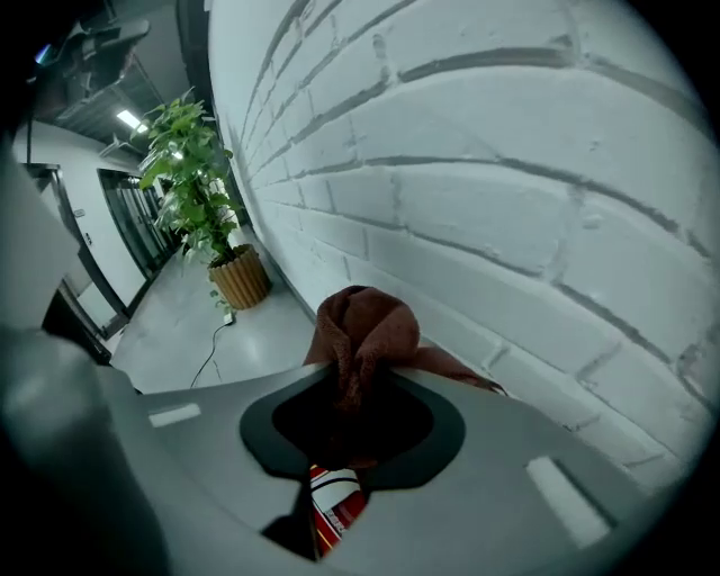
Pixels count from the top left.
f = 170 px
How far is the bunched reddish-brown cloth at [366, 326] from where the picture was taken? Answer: 10.5 centimeters
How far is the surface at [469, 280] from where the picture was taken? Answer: 11.7 centimeters
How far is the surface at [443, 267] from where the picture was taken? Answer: 13.2 centimeters
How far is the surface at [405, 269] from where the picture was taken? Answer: 17.2 centimeters
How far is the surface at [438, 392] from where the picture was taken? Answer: 6.6 centimeters
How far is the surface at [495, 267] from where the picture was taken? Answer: 9.6 centimeters
